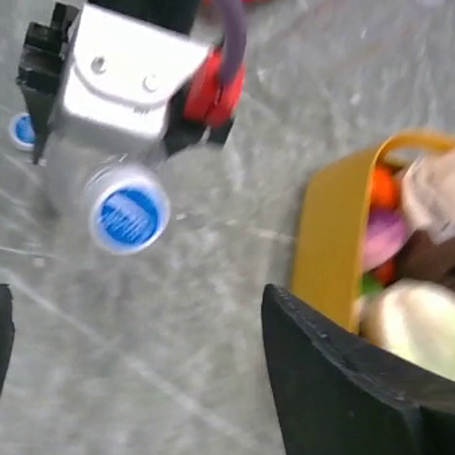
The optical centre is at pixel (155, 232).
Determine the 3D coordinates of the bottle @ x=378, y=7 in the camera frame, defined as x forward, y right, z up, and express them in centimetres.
(61.9, 26.5, 26.6)
